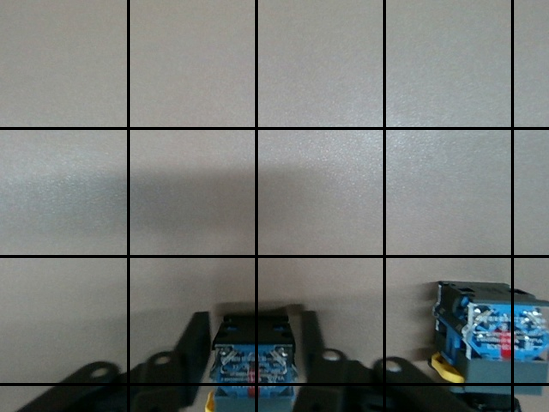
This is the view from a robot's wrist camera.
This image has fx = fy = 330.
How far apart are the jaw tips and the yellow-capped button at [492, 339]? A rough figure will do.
103 mm.
